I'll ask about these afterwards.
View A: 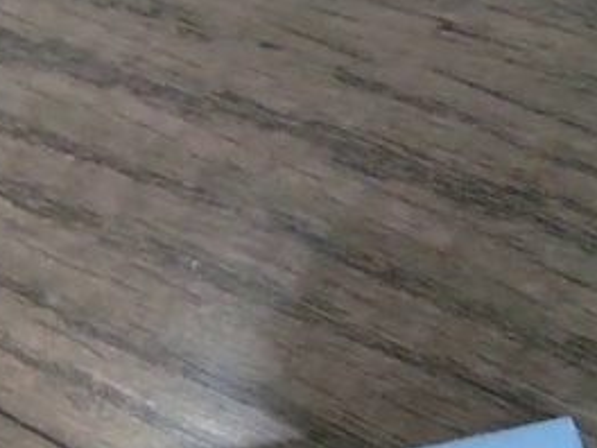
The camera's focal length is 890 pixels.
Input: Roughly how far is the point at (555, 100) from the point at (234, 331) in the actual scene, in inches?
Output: 2
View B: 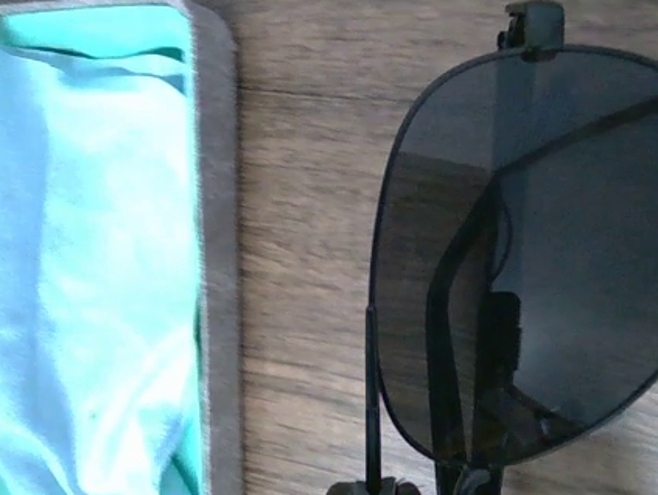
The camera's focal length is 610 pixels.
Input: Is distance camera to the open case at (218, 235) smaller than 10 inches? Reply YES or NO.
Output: YES.
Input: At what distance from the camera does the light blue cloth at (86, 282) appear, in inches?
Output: 6
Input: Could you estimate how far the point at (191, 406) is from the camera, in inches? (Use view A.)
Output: 5
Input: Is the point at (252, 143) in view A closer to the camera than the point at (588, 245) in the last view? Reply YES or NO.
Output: NO.
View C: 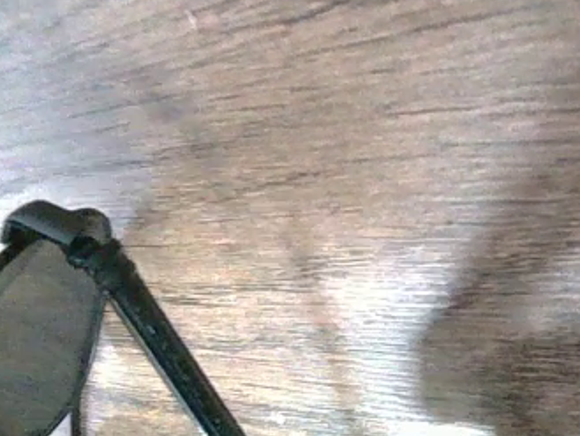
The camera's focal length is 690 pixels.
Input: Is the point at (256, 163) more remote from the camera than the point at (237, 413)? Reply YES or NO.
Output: NO.
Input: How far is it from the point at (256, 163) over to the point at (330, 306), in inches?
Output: 1
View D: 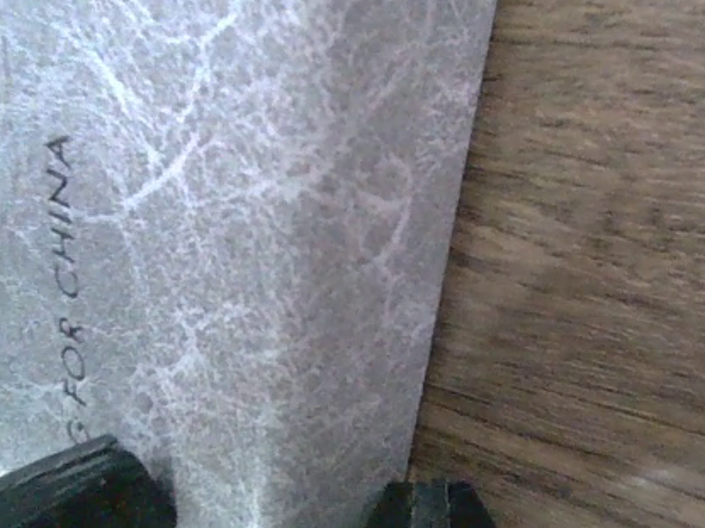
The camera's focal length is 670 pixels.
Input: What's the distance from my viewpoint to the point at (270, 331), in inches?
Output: 2
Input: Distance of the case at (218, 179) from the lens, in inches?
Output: 2
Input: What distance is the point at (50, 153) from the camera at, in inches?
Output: 3
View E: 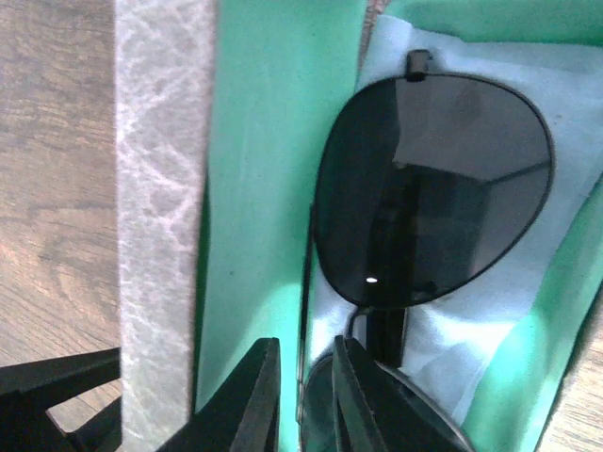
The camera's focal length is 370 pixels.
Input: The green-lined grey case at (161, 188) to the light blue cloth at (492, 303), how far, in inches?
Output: 4
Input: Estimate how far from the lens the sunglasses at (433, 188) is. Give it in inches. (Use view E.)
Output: 4
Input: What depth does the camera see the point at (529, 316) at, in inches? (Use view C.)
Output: 3
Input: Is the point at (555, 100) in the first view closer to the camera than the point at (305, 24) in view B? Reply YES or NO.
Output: YES.
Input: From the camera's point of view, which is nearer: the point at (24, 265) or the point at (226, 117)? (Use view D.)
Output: point at (226, 117)
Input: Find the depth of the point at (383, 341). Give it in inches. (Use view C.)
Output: 4
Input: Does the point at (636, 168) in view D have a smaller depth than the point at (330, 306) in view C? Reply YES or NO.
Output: YES.
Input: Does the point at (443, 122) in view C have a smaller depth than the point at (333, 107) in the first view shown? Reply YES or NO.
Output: YES.
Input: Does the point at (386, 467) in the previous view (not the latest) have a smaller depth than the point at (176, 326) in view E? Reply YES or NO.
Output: NO.
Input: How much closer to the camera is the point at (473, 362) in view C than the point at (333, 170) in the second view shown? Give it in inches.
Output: 2
